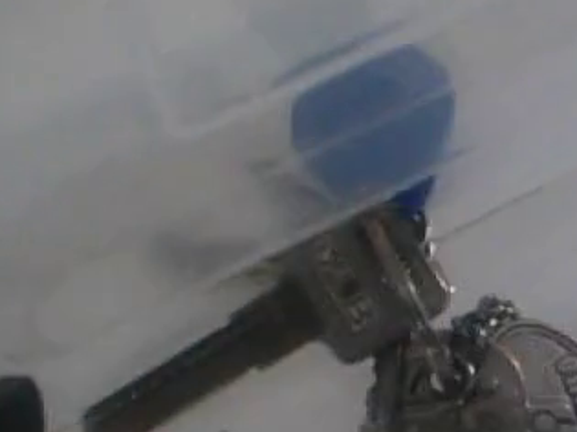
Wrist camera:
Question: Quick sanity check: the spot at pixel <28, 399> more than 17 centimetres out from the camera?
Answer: no

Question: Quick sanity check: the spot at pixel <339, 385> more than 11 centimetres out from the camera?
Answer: yes

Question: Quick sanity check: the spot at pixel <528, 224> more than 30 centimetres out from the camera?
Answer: no

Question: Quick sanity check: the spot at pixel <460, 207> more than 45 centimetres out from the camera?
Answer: no

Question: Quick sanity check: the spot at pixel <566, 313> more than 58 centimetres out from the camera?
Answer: no

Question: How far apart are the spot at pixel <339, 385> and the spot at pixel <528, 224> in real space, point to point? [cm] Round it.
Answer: approx. 7 centimetres

